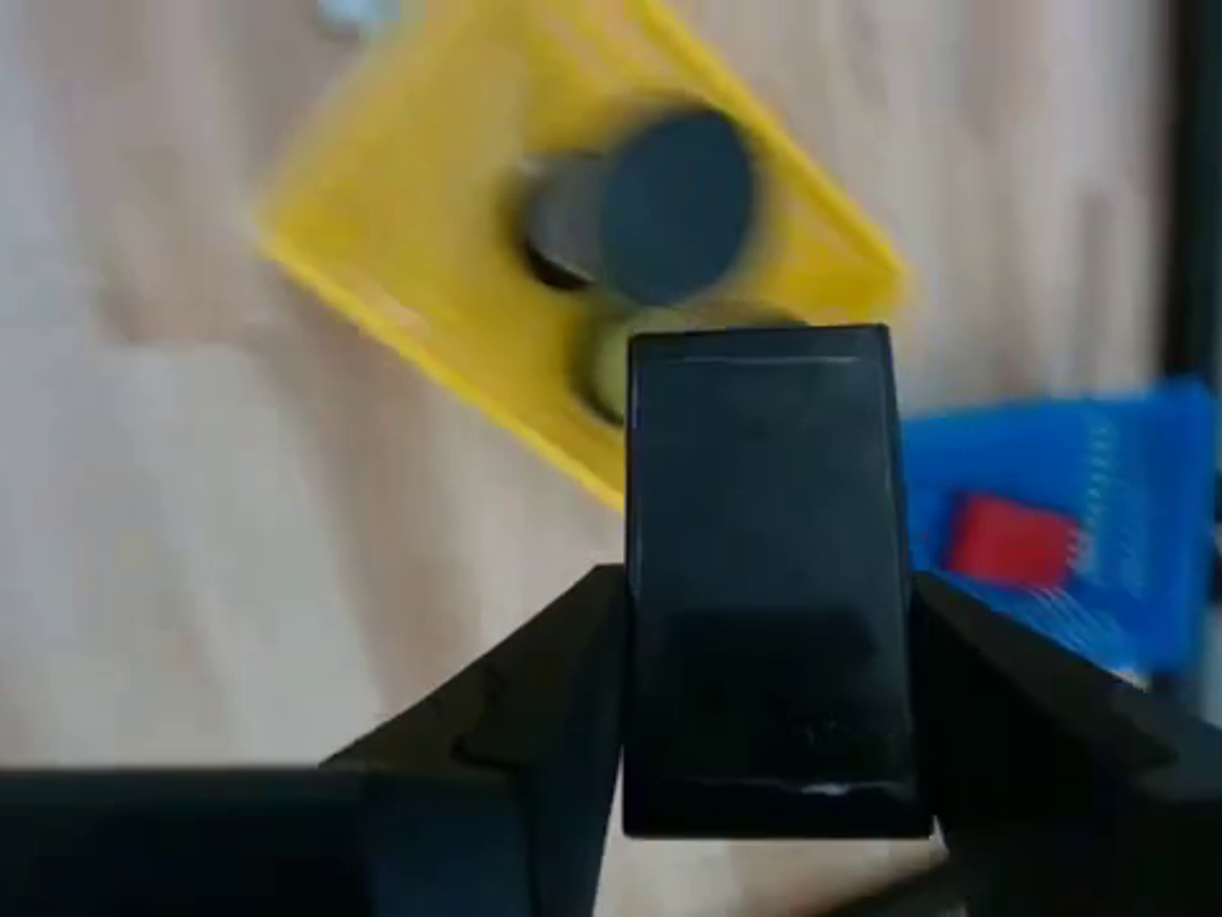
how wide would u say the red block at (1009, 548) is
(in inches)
1.4 in
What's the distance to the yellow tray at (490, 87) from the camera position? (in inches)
9.9 in
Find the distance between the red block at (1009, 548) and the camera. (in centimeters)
34.8 cm
